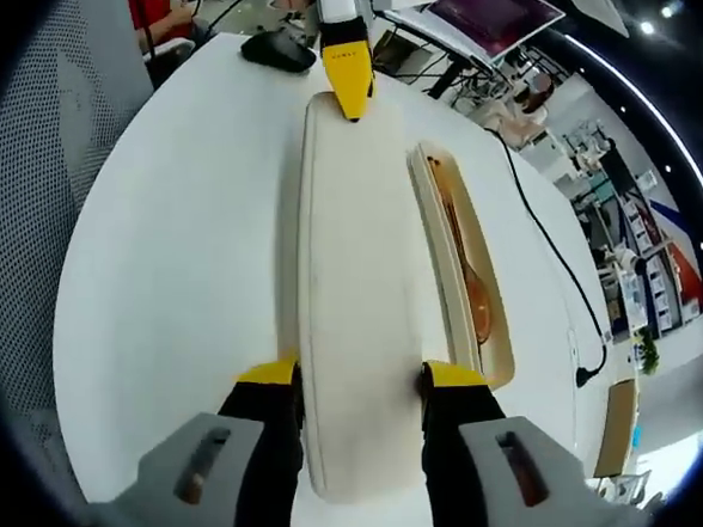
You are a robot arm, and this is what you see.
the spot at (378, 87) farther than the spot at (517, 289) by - 5.5 cm.
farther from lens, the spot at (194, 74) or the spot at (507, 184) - The spot at (507, 184).
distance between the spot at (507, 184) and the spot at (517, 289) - 21.6 cm.
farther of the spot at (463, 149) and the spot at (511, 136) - The spot at (511, 136).
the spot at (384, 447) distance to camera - 9.4 cm.
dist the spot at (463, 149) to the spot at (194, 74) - 37.4 cm.
